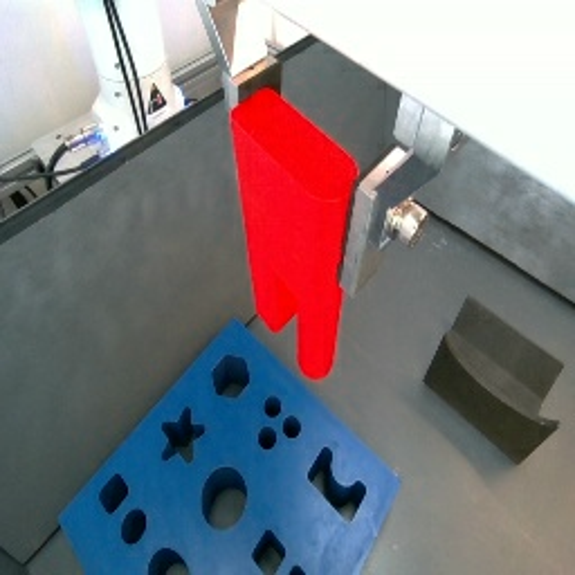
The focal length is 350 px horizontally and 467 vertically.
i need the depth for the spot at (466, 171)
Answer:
22.2 inches
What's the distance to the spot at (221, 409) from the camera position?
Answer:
14.6 inches
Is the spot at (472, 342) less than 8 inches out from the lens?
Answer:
No
